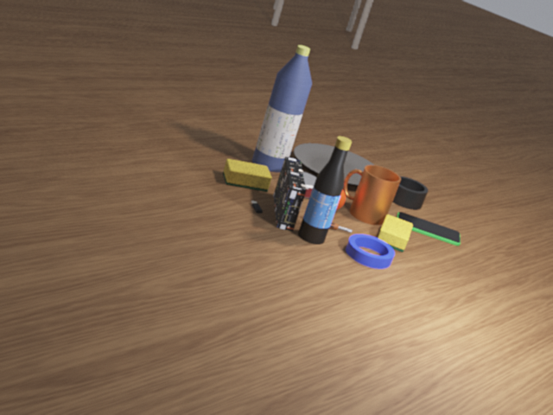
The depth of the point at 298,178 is 1.69 m.
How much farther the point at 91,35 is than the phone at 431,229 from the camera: 0.69 m.
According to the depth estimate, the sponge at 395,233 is 1.74 m from the camera.
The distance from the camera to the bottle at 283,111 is 1.89 m.
